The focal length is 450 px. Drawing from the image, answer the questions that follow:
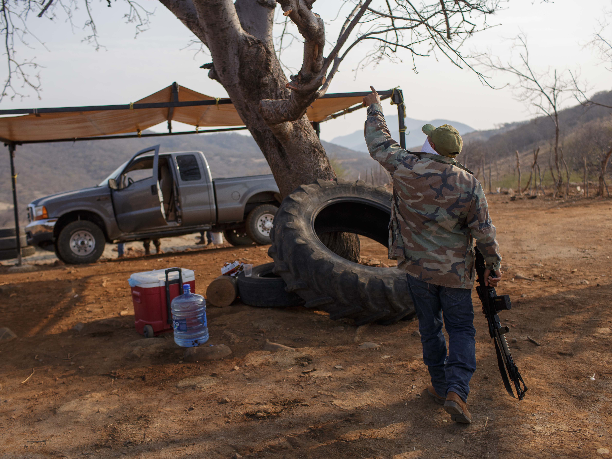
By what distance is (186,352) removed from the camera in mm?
3722

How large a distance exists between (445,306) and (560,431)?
0.84 metres

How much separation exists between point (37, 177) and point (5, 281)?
57.8 metres

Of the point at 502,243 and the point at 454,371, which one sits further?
the point at 502,243

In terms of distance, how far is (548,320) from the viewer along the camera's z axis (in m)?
4.13

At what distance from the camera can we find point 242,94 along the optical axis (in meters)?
5.37

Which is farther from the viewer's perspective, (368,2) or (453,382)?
(368,2)

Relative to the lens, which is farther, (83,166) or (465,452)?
(83,166)

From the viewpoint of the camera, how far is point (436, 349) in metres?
2.77

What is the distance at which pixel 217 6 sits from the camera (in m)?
4.63

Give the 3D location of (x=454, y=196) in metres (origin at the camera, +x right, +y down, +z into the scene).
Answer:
(0.84, -0.18, 2.55)

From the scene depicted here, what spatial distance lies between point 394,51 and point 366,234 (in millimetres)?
2430

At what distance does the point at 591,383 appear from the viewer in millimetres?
2914

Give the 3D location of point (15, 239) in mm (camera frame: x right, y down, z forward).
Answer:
(-7283, 244, 11161)

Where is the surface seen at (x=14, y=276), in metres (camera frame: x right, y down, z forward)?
(-5.19, 0.84, 7.93)

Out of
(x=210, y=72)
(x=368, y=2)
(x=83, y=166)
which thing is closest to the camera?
(x=368, y=2)

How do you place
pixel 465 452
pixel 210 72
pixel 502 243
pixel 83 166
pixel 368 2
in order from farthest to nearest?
pixel 83 166 > pixel 502 243 > pixel 210 72 > pixel 368 2 > pixel 465 452

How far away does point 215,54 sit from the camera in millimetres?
5168

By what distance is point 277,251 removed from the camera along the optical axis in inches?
177

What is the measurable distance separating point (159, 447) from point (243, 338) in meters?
1.66

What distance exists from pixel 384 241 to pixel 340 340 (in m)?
2.17

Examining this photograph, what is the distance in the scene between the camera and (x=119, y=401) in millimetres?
3003

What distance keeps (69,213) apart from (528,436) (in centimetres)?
921
